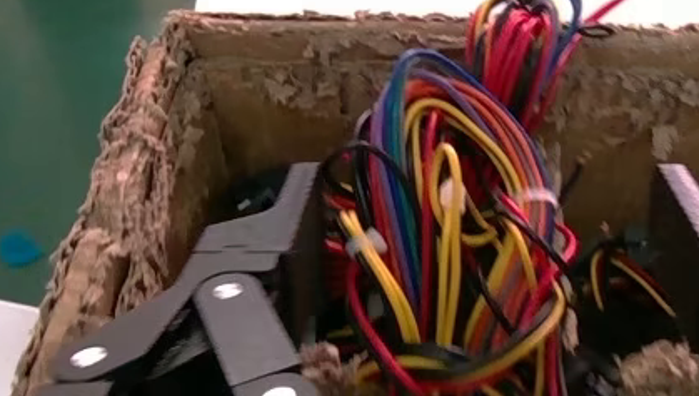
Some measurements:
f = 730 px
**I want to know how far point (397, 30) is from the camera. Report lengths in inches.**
approximately 9.0 inches

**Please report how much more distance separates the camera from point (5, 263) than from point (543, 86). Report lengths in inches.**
approximately 42.1 inches

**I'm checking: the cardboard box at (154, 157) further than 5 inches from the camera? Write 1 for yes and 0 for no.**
1

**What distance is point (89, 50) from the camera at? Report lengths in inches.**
approximately 60.6 inches

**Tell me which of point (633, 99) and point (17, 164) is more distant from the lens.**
point (17, 164)

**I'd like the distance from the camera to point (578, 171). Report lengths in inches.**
approximately 9.5 inches

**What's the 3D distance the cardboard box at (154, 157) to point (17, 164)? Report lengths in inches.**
approximately 51.3 inches

